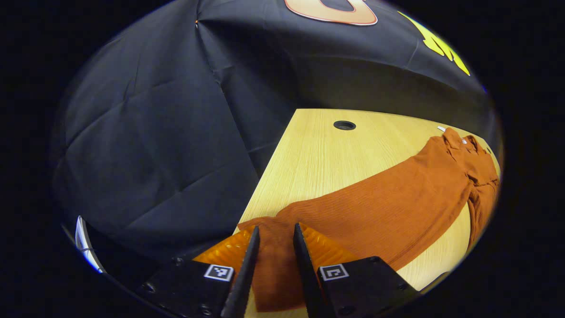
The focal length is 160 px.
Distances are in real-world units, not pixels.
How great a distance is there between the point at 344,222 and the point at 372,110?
0.419 m

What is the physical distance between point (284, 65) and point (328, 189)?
0.383 metres

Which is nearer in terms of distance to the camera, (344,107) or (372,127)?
(372,127)

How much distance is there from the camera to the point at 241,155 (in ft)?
1.572

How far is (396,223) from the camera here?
0.383ft

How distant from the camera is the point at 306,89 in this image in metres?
0.403

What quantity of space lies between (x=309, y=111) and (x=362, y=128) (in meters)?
0.187

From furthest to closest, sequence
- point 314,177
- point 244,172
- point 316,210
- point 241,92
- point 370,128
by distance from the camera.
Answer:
point 244,172
point 241,92
point 370,128
point 314,177
point 316,210

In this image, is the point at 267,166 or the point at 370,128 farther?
the point at 370,128

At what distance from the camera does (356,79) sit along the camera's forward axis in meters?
0.336

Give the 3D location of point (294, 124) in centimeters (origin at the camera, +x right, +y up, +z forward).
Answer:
(3.0, 9.9, 38.1)

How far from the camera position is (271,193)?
188 mm

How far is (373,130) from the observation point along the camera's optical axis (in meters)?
0.312

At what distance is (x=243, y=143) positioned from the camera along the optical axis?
18.56 inches

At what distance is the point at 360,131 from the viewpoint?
311mm

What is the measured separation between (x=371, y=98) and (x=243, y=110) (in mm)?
391

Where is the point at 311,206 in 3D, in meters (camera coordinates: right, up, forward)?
(0.032, -0.058, 0.158)

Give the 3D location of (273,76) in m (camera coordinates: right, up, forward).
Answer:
(-0.024, 0.273, 0.383)

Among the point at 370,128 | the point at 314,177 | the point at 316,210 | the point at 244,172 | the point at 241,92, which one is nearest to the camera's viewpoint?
the point at 316,210

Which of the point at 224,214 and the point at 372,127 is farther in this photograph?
the point at 224,214

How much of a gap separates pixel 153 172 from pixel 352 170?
1.480ft

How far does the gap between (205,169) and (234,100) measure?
0.250m

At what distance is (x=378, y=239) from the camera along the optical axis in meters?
0.107
